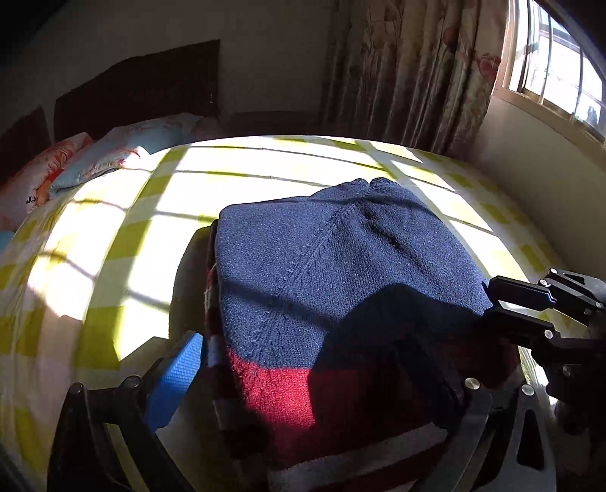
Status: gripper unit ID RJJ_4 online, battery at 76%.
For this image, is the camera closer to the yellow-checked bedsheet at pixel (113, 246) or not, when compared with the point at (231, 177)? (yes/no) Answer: yes
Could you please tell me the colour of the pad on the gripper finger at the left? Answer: Bright blue
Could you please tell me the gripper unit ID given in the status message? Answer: RJJ_4
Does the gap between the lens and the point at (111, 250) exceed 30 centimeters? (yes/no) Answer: no
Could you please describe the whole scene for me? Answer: A folded knitted garment lies on a bed with a checked cover, with black gripper parts visible around it. Sunlight falls across the bed in bright patches, and pillows rest near a dark headboard. A patterned curtain hangs in the background beside a window with bars.
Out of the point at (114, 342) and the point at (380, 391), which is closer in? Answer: The point at (380, 391), by the look of it.
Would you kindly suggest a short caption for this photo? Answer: Folded knitwear on a sunlit bed
